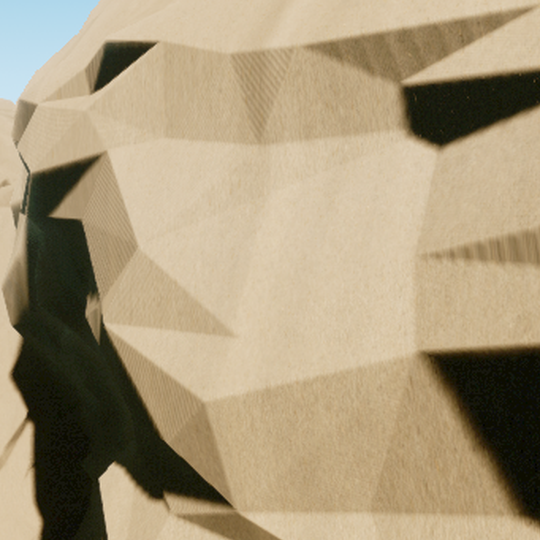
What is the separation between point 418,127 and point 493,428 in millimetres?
1326

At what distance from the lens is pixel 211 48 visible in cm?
306

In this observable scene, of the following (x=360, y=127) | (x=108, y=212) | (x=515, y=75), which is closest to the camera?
(x=515, y=75)

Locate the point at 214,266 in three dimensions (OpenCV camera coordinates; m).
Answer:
(-0.31, -0.04, 2.81)

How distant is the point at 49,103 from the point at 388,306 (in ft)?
12.1

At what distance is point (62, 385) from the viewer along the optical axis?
40.3ft

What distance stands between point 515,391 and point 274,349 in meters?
1.03

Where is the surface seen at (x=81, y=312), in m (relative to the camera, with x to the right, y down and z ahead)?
(-2.04, 0.42, 5.59)

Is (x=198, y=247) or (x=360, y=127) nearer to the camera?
(x=360, y=127)

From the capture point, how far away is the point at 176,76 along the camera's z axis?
330cm

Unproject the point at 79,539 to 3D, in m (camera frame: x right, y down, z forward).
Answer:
(-3.78, 5.22, 10.87)

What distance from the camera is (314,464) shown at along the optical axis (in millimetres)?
2510

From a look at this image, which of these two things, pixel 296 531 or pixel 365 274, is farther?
pixel 296 531

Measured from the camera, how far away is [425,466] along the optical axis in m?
2.29

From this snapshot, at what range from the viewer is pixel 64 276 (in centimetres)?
521

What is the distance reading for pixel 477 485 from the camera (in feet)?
7.19

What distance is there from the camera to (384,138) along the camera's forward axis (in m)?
2.43

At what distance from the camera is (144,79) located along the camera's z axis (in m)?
3.50

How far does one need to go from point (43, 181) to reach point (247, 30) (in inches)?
101

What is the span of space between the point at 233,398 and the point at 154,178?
1.58 m

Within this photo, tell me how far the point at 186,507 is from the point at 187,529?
0.43 feet

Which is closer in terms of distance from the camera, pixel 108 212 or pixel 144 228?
pixel 144 228

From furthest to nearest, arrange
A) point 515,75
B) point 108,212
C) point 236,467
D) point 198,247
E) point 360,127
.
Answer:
1. point 108,212
2. point 198,247
3. point 236,467
4. point 360,127
5. point 515,75
